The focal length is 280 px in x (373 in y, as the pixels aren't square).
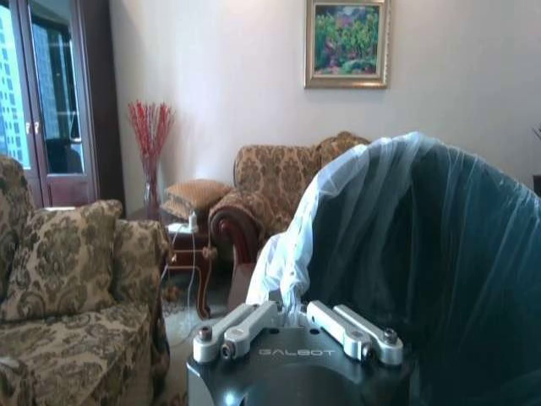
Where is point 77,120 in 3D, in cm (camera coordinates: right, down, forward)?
(-162.2, -52.0, 225.7)

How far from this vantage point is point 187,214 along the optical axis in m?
2.173

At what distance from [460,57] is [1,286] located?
350.8cm

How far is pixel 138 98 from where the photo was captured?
2593mm

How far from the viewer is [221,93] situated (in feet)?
8.537

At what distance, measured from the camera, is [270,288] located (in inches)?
8.17

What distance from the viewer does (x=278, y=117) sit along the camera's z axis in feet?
8.673

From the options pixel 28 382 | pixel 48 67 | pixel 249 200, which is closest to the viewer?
pixel 28 382

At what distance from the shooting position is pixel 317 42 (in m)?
2.555

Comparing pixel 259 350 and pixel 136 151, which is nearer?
pixel 259 350

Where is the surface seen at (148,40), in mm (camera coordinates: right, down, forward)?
(-1158, -1139, 2529)

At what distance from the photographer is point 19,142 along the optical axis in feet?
7.395

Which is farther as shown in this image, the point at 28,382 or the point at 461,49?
the point at 461,49

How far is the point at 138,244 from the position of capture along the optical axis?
1.308 m

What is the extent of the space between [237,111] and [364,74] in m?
1.237

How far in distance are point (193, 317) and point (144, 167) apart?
112.7 cm

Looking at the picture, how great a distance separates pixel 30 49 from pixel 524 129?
443.5 cm

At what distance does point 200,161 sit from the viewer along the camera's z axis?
8.777 ft

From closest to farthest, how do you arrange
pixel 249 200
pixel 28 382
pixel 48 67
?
1. pixel 28 382
2. pixel 249 200
3. pixel 48 67

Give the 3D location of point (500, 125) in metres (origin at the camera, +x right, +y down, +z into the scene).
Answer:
(2.240, -0.583, 2.691)

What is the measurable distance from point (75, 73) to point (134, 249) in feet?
5.148

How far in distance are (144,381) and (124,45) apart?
2.292 m

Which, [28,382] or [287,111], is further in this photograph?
[287,111]
